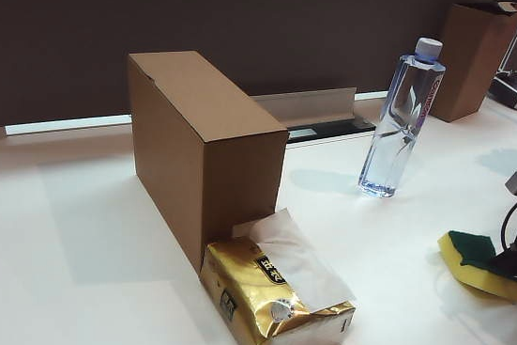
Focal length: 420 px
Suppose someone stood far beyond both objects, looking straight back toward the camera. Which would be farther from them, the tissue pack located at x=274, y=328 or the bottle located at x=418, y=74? the tissue pack
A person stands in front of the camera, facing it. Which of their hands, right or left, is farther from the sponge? right
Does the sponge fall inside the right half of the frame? yes
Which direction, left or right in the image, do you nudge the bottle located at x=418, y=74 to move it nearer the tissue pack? left
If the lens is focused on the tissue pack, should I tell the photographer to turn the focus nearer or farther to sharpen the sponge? farther
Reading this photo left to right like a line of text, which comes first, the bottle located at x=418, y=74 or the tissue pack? the tissue pack
